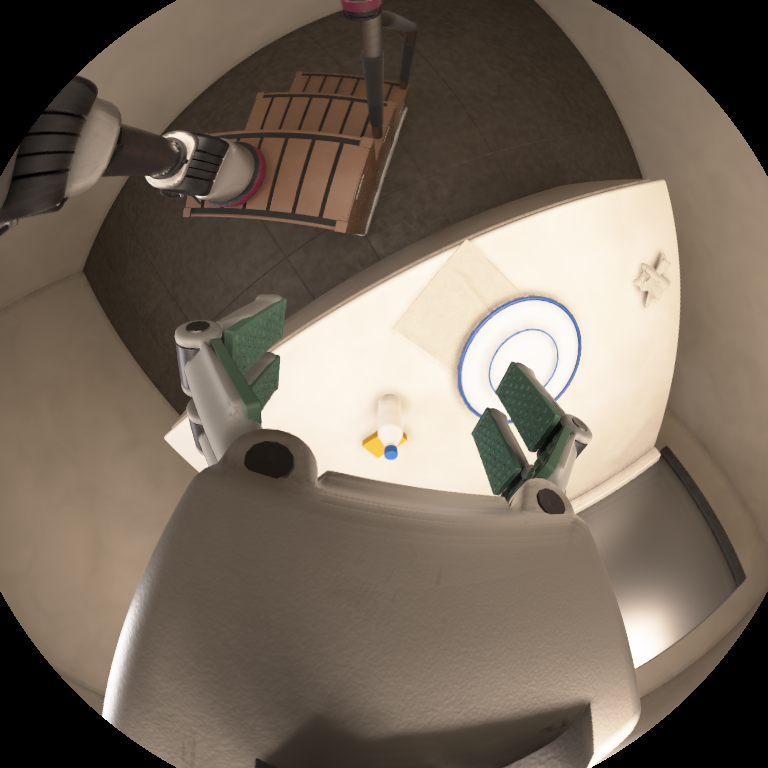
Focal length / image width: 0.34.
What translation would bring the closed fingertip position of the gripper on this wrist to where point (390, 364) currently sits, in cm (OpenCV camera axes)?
(1.4, -4.9, 60.0)

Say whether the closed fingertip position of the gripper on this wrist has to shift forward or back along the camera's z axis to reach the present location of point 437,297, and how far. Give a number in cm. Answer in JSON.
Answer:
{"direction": "forward", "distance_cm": 49.5}

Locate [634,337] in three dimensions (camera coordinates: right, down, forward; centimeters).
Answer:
(94.1, -17.5, 65.7)

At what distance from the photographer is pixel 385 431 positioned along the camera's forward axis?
25.62 inches

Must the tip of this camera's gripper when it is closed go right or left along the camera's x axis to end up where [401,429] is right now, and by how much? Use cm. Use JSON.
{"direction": "right", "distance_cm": 4.1}

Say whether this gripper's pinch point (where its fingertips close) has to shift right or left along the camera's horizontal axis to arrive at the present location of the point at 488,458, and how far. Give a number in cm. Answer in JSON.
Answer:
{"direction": "right", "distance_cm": 4.9}

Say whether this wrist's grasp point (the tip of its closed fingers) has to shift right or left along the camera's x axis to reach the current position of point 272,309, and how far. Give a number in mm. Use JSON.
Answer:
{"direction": "left", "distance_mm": 49}

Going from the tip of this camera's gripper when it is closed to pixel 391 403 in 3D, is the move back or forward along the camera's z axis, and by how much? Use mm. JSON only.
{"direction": "forward", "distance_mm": 606}

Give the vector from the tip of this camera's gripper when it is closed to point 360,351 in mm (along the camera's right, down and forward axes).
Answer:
(-68, -83, 578)

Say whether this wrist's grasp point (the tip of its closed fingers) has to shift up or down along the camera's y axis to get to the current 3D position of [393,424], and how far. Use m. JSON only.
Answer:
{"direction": "down", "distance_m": 0.108}

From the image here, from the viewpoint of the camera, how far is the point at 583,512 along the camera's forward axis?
1219 millimetres

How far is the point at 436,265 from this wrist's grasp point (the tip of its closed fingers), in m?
0.549

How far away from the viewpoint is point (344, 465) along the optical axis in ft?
3.131

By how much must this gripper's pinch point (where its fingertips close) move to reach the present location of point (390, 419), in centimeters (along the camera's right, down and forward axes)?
(1.3, 9.7, 54.6)

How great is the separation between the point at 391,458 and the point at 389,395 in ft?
0.693

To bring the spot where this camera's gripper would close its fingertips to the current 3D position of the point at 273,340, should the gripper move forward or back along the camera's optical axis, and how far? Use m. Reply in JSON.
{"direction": "back", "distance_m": 0.020}

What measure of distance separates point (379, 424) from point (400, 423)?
5.5 cm

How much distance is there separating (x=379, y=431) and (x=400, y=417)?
76 millimetres

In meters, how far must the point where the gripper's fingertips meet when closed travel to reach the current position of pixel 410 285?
0.541

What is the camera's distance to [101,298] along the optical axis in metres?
1.297
